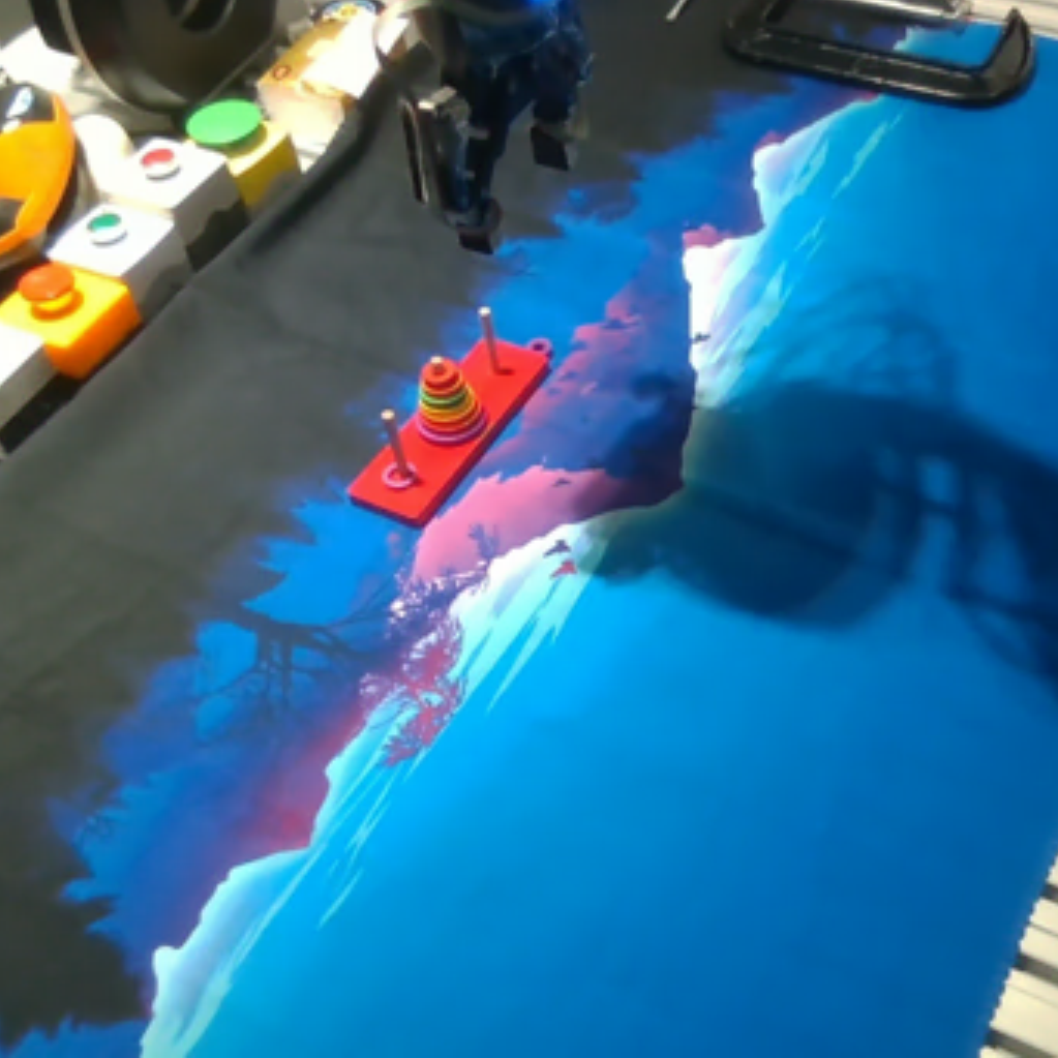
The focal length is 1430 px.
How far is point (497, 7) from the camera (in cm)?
71.6
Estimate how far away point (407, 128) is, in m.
0.74
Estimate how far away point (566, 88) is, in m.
0.83
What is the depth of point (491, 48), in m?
0.73
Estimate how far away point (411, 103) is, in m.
0.74
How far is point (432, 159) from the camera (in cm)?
74.7
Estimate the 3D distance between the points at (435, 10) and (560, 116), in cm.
13.3
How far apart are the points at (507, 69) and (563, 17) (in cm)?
6.1
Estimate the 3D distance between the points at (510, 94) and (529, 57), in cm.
2.8
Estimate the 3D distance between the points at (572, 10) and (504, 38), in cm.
9.4
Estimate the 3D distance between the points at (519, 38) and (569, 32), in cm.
8.9
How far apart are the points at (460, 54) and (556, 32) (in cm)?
10.0
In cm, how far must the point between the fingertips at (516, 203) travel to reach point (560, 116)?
5.7
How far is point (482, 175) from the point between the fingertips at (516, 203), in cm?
6.7
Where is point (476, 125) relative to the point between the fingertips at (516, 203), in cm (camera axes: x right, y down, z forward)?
-1.3, -2.8, -7.0
